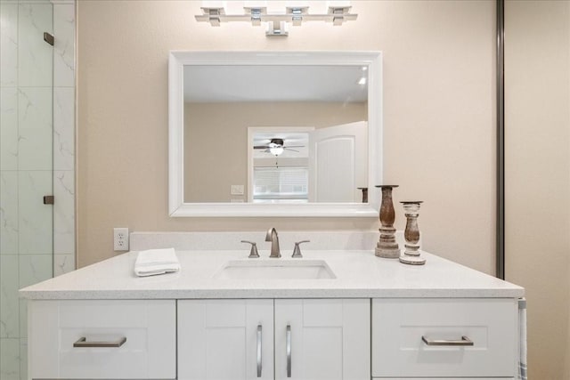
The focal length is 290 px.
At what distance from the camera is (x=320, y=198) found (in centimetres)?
151

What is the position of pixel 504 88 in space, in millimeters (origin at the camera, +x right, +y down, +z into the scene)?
(1129, -522, 1483)

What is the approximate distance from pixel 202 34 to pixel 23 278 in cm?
157

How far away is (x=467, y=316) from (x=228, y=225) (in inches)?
42.8

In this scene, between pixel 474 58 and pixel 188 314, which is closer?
pixel 188 314

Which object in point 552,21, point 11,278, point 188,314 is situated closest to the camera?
point 188,314

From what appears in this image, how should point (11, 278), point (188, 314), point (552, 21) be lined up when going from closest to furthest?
point (188, 314), point (552, 21), point (11, 278)

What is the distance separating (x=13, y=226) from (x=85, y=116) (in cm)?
67

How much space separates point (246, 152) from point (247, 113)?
21 centimetres

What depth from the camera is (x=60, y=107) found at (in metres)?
1.49

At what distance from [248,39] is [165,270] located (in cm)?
120

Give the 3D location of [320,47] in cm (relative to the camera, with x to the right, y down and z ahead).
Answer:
(18, -75, 152)

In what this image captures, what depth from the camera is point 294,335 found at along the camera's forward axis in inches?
35.4

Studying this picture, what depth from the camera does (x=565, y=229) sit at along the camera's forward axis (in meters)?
1.14

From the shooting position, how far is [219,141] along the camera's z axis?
1.50 m

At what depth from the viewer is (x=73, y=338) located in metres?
0.90

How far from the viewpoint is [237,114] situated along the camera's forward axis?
4.90 ft

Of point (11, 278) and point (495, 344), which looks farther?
point (11, 278)

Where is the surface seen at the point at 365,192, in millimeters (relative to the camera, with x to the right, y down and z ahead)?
(424, 14, 1516)

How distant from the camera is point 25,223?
148 cm

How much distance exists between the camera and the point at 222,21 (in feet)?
4.86

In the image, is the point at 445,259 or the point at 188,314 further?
the point at 445,259

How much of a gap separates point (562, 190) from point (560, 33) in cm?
63
